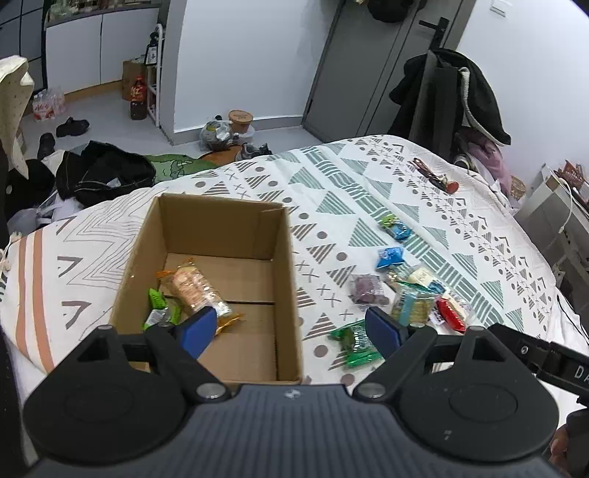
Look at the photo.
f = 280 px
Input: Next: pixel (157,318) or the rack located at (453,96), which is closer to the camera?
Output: pixel (157,318)
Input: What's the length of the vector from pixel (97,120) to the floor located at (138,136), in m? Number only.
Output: 0.453
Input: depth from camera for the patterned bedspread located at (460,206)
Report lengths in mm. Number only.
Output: 621
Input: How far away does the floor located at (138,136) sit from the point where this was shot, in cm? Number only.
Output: 130.1
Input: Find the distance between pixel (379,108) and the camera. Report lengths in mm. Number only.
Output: 1334
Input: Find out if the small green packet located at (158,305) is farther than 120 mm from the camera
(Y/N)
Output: Y
